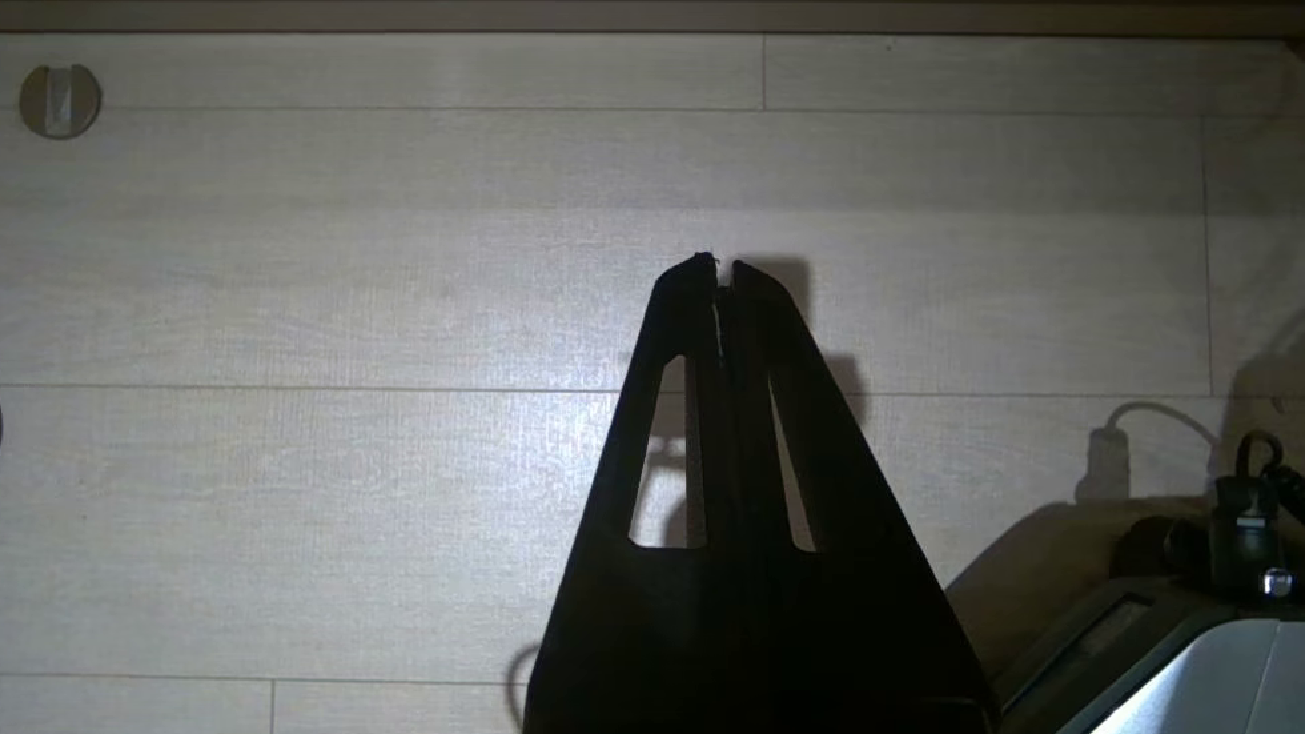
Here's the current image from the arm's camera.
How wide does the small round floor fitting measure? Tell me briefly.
Around 5.9 cm across.
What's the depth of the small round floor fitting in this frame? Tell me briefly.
Its depth is about 60.9 cm.
